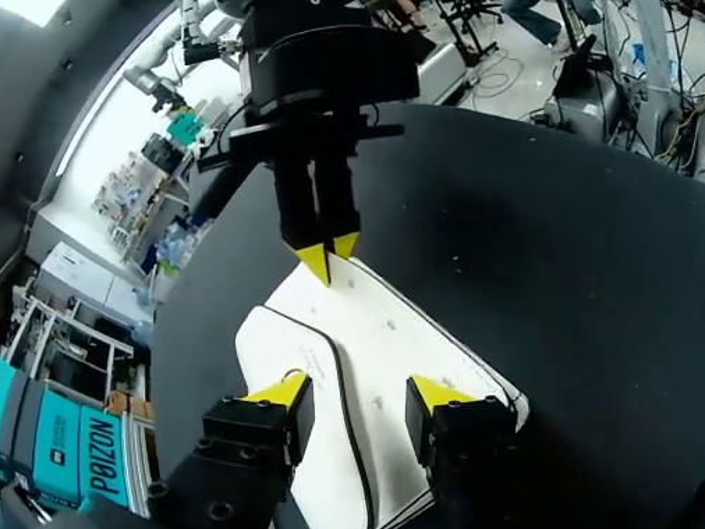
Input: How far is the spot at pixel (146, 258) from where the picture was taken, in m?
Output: 3.662 meters
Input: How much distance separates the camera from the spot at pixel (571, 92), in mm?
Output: 702 millimeters
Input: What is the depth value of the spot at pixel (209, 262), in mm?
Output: 548 millimeters
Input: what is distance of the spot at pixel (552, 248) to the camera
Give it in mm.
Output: 163 millimeters
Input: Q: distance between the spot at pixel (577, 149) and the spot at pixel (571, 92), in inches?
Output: 37.8 inches
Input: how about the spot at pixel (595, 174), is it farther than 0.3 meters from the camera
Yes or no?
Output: no
